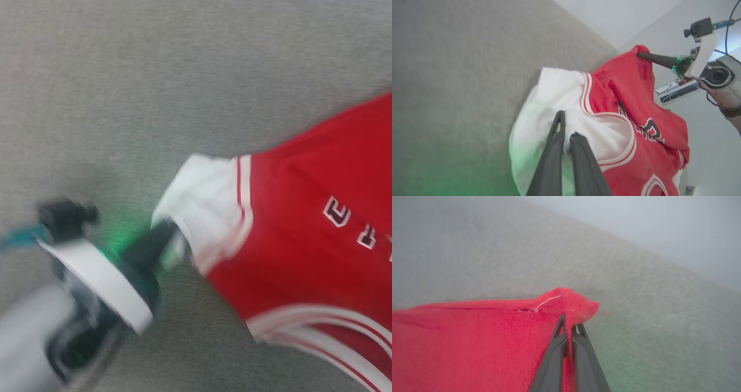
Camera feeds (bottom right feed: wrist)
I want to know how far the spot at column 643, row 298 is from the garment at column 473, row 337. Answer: 19.9cm
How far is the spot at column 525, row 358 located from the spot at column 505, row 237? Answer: 17.5cm
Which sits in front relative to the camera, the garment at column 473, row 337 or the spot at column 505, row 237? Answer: The garment at column 473, row 337
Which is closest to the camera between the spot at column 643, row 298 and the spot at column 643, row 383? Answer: The spot at column 643, row 383
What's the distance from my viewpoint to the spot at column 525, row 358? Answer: 13.2cm
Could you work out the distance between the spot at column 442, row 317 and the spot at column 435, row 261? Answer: 10.6cm
